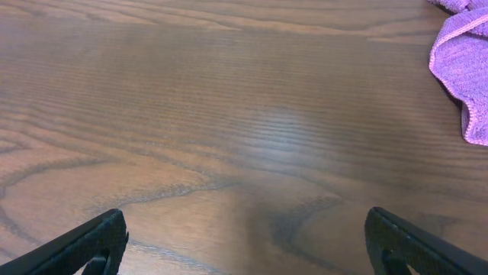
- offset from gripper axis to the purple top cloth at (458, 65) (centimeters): right: 19.8, then up: 3.7
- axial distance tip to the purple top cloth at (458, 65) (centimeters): 16.1
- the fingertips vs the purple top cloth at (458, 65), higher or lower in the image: lower
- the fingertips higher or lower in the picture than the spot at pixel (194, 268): higher
